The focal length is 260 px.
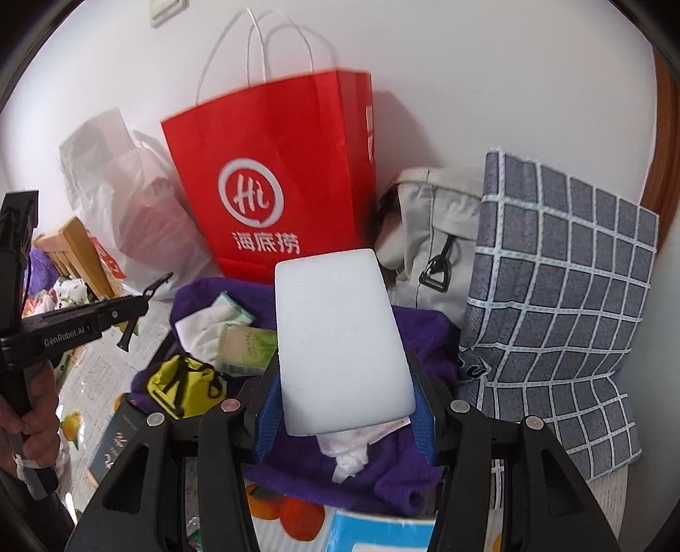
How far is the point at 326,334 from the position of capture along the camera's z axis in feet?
0.34

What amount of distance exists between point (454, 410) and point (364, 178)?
0.25 meters

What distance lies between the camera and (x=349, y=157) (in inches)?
8.58

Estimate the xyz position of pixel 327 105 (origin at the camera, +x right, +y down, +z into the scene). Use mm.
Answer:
(-15, -154, 181)

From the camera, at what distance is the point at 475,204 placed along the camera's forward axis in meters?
0.21

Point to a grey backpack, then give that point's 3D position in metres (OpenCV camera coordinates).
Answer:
(429, 237), at (0.088, -0.054, 0.263)

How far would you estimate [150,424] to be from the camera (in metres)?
0.06

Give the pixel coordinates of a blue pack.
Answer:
(382, 530)

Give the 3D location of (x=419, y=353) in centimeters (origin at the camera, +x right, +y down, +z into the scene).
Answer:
(7.2, 6.3, 24.5)

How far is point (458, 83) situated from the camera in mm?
219

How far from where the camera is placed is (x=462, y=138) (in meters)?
0.27

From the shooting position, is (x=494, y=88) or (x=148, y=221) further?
(x=148, y=221)

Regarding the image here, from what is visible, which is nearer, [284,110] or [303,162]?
[284,110]

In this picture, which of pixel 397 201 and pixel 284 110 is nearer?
pixel 284 110

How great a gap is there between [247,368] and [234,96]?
0.27 meters

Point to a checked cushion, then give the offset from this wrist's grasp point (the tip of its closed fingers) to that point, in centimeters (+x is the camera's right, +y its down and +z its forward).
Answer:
(561, 305), offset (19.6, -2.1, 5.0)

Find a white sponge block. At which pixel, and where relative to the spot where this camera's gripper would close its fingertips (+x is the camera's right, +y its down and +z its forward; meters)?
(340, 335), offset (-0.003, -0.018, -0.026)

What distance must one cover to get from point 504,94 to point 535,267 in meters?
0.23

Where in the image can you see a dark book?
[114,446]

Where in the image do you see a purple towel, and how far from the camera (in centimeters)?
(382, 475), 18.7 centimeters

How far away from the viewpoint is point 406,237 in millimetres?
272

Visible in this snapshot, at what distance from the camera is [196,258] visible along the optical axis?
362 millimetres

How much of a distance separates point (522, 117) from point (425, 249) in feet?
0.75
